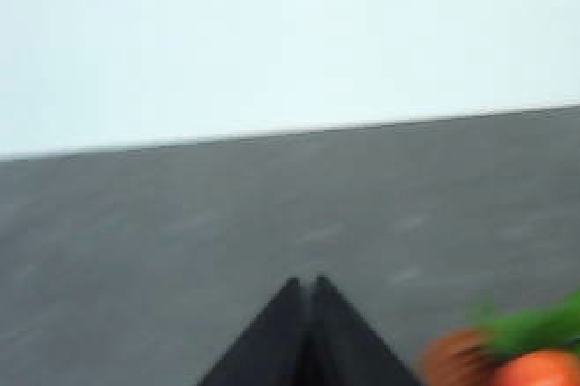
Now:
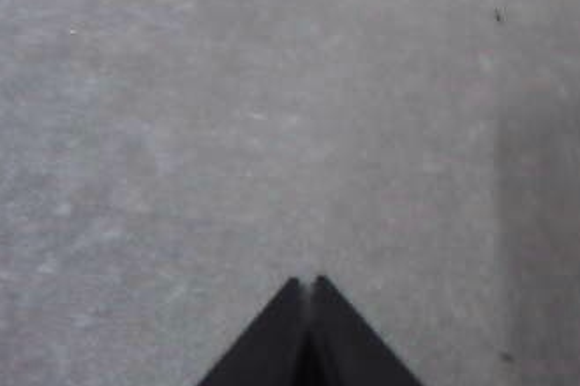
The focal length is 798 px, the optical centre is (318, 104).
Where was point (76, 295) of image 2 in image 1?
out of view
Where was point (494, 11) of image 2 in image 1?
hidden
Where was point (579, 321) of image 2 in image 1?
out of view
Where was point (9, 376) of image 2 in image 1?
out of view
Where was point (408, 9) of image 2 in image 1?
[227, 302]
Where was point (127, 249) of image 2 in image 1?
out of view
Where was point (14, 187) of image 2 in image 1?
out of view
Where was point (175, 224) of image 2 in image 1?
out of view
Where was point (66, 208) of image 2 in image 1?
out of view
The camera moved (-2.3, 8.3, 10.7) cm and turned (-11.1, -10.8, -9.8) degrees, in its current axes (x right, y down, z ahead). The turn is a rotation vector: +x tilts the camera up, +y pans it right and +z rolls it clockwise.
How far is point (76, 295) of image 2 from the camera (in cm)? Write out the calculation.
In image 1: out of view, so can't triangulate
Depth ≈ 29.0 cm
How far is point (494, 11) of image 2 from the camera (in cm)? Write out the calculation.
In image 1: hidden, so can't triangulate
Depth ≈ 48.2 cm
